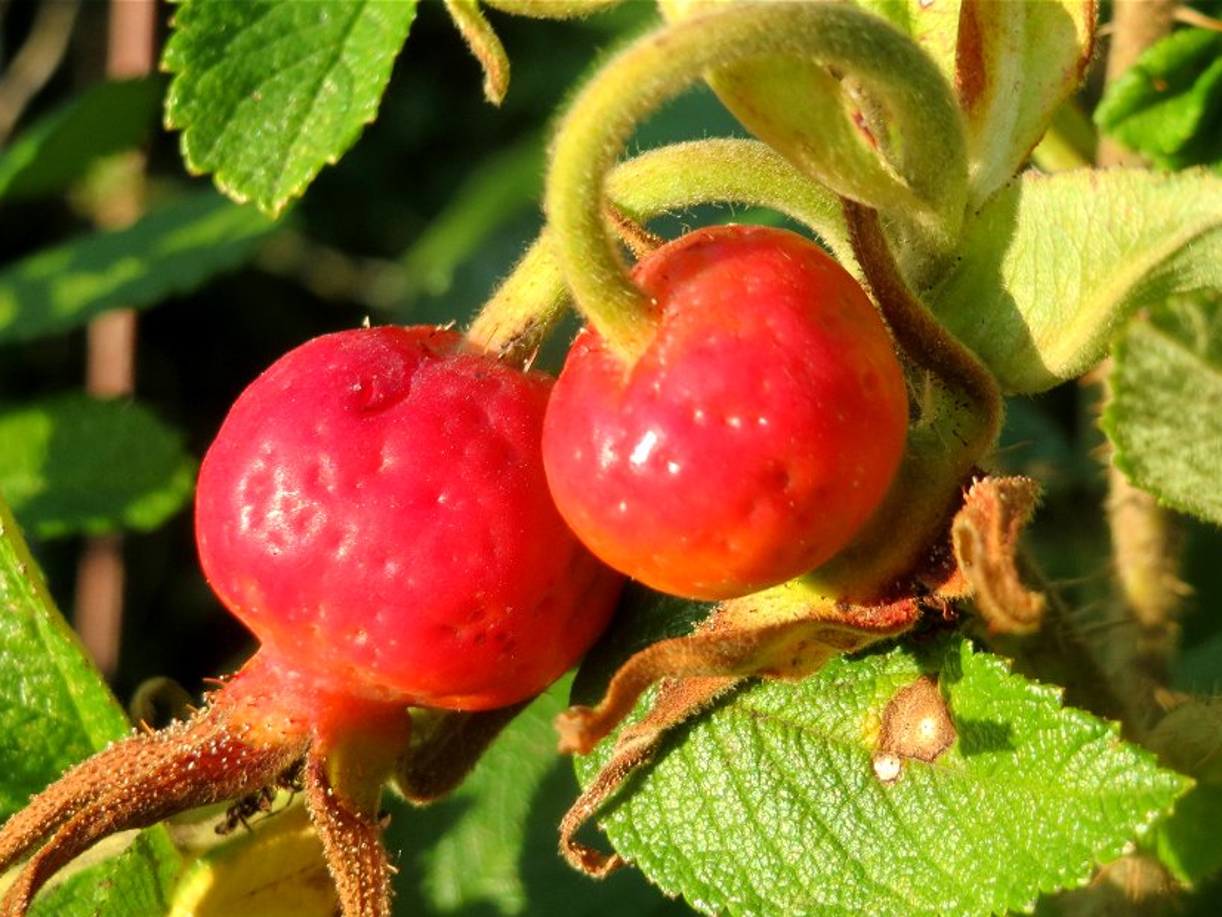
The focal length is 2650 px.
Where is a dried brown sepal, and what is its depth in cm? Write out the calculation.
Pixel: (741, 652)
Opposite edges: (561, 715), (913, 599)
Size in the image = √((913 − 561)² + (715 − 599)²) = 371 px
Real size ≈ 2.1 cm
Distance from the camera = focal length × real size ÷ size in the image = 2650 × 2.1 ÷ 371 = 15.0 cm
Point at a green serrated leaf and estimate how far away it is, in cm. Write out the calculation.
Pixel: (869, 837)
Opposite edges: (607, 824), (1184, 784)
Size in the image = √((1184 − 607)² + (824 − 784)²) = 578 px
Real size ≈ 3.4 cm
Distance from the camera = focal length × real size ÷ size in the image = 2650 × 3.4 ÷ 578 = 15.6 cm
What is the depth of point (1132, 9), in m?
0.206
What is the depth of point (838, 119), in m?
0.140
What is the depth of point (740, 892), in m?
0.159
